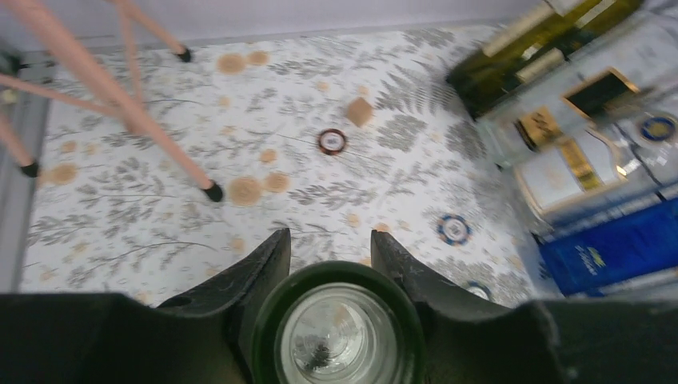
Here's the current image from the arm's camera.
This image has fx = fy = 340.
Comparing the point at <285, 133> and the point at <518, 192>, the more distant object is the point at <285, 133>.
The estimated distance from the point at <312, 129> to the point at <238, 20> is 20 cm.
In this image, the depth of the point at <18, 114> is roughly 45 cm.
